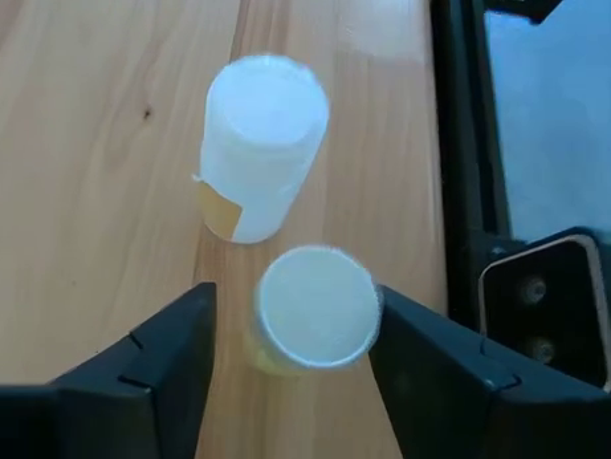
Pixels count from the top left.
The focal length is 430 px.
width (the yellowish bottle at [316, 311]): 26 millimetres
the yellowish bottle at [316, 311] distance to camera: 88 millimetres
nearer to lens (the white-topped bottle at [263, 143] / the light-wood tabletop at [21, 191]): the white-topped bottle
